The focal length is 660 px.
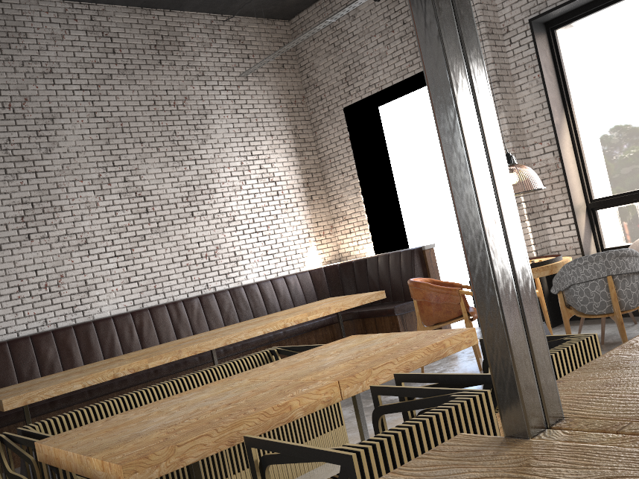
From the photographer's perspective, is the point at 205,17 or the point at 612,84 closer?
the point at 612,84

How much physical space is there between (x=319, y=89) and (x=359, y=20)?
1274 mm

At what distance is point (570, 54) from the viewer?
23.7 ft

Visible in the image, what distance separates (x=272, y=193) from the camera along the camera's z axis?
9594 millimetres

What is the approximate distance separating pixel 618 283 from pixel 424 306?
183 centimetres

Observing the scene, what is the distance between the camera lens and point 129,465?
7.46ft

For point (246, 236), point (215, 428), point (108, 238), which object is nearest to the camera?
point (215, 428)

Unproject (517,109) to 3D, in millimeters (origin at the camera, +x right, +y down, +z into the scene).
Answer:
(2243, -1479, 7440)

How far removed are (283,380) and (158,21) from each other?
6.95 metres

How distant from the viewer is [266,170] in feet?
31.4

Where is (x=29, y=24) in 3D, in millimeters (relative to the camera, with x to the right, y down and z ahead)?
(-3390, -2508, 7746)

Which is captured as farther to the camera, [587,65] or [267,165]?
[267,165]

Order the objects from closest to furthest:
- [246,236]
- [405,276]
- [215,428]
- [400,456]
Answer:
1. [400,456]
2. [215,428]
3. [405,276]
4. [246,236]

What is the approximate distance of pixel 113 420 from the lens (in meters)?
3.13

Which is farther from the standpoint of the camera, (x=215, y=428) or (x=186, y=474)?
(x=186, y=474)

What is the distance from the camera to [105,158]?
8086mm

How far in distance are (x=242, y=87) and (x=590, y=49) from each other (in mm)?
4745

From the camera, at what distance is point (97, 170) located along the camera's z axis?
7.99 metres

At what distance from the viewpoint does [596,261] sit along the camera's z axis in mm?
4715

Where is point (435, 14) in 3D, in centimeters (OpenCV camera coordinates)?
(14, -28, 81)

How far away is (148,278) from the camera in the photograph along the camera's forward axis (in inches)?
323

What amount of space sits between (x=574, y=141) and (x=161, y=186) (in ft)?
16.5

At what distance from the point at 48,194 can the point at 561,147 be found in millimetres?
5776
